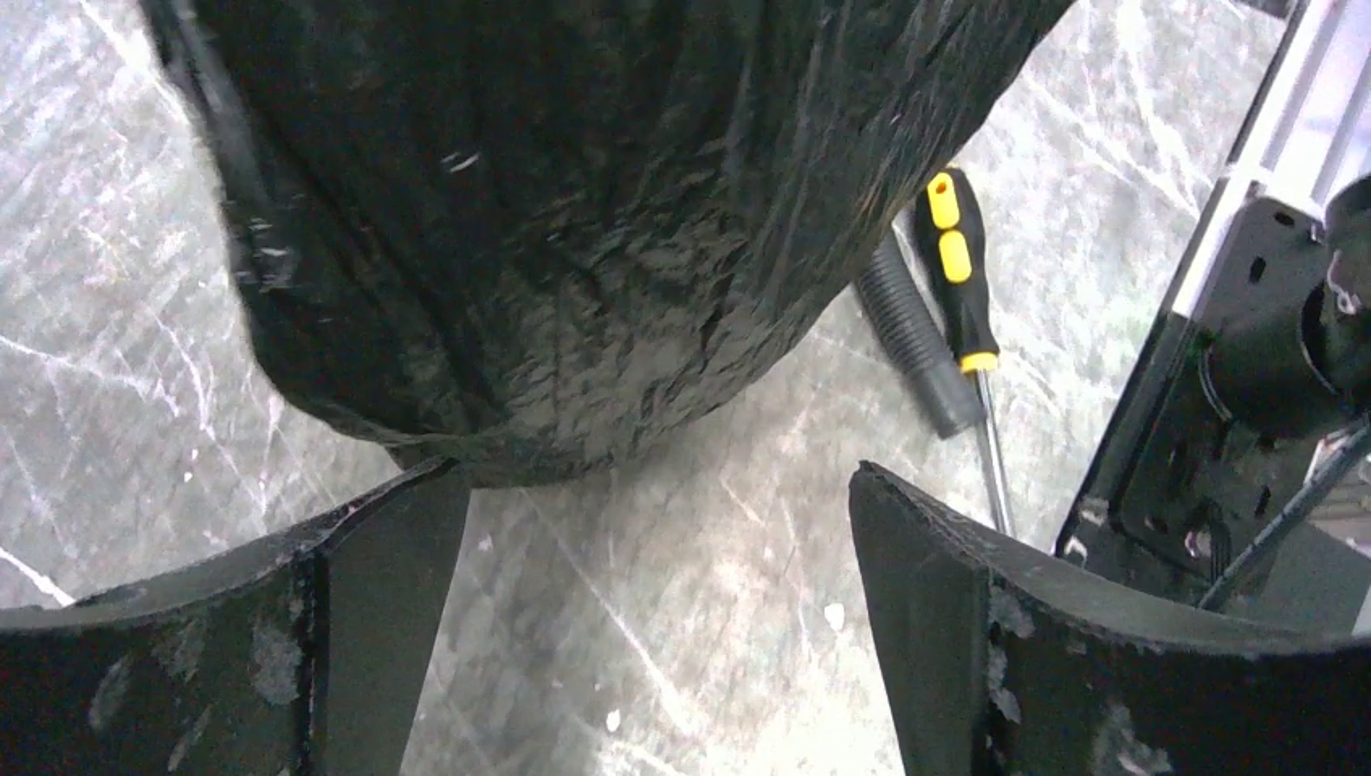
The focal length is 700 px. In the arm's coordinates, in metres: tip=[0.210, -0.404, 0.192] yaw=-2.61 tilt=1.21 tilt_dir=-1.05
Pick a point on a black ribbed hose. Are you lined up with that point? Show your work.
Black ribbed hose: pixel (888, 291)
Where the gripper would land if it went straight down: (660, 552)
Offset right in the image ≈ 0.106 m
Offset up in the image ≈ 0.121 m
Image right, in the arm's axes = (cos(yaw), sin(yaw)) = (cos(-2.61), sin(-2.61)) = (-0.862, -0.507)
Image up, in the arm's axes = (-sin(yaw), cos(yaw)) = (0.507, -0.862)
Move = offset right · image right + offset up · image up = 0.106 · (-0.862, -0.507) + 0.121 · (0.507, -0.862) = (-0.030, -0.158) m
Target = tip + move = (0.210, -0.404) + (-0.030, -0.158) = (0.180, -0.562) m
Length of the move = √((-0.030)² + (-0.158)²) = 0.161 m
Lined up (within 0.02 m)? 0.161 ≥ 0.02, so no
